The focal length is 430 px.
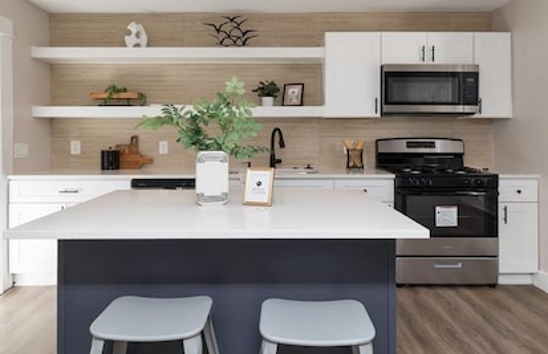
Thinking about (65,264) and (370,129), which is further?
(370,129)

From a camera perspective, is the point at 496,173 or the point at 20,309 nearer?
the point at 20,309

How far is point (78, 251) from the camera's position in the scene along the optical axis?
166cm

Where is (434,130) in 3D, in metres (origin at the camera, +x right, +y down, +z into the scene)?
(1.49, -0.44, 4.05)

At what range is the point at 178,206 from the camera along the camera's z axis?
6.03 feet

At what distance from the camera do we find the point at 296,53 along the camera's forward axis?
3658 mm

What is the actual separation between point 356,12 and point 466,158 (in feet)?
5.59

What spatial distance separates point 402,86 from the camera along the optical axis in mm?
3603

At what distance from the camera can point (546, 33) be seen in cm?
322

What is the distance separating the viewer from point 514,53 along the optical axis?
365 centimetres

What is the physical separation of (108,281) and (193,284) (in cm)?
33

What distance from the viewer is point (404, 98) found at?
3612 mm

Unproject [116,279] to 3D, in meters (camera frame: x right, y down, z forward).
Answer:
(-0.61, 0.39, 1.69)

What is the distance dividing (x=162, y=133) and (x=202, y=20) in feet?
3.67

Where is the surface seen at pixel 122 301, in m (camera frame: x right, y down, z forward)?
(-0.53, 0.44, 1.54)

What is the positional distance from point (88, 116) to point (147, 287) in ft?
8.00

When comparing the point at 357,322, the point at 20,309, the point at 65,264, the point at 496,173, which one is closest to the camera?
the point at 357,322

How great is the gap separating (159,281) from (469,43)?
3253mm

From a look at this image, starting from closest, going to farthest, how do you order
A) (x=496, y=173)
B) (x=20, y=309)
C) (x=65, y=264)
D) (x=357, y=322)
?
1. (x=357, y=322)
2. (x=65, y=264)
3. (x=20, y=309)
4. (x=496, y=173)

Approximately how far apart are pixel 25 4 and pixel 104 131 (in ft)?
4.07

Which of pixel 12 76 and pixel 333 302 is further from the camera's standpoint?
pixel 12 76

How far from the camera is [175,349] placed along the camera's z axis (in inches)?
69.1

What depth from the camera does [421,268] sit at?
3.45 m
